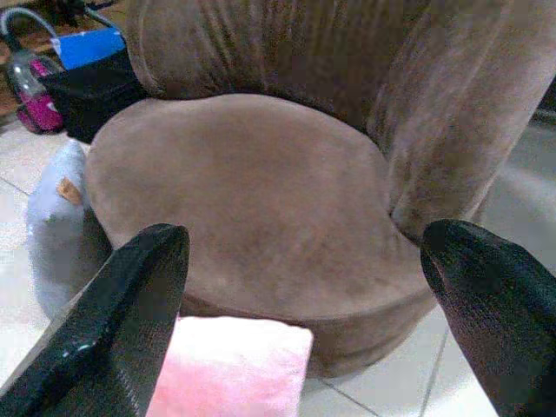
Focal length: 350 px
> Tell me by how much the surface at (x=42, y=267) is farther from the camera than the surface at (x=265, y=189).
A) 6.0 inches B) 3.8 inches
A
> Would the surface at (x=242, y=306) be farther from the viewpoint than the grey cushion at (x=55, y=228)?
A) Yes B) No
B
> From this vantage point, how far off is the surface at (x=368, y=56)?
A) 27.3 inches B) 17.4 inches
A
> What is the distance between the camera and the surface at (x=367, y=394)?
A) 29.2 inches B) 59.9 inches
A
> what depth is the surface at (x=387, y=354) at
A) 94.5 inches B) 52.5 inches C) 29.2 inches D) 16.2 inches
C
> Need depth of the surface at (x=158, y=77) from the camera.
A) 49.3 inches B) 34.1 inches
B
